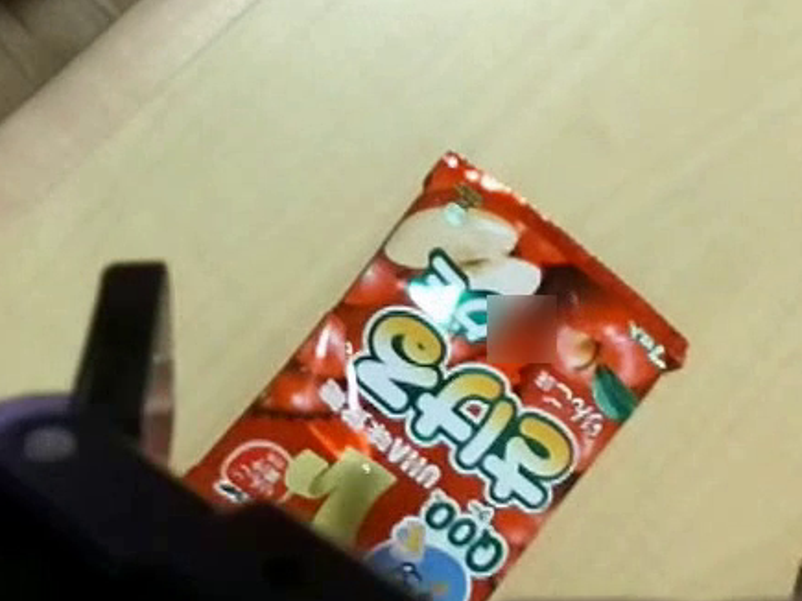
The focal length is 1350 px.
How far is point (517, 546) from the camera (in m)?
0.420
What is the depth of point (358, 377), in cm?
41.4
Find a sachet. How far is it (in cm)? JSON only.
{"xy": [480, 378], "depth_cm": 40.9}
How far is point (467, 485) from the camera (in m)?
0.411
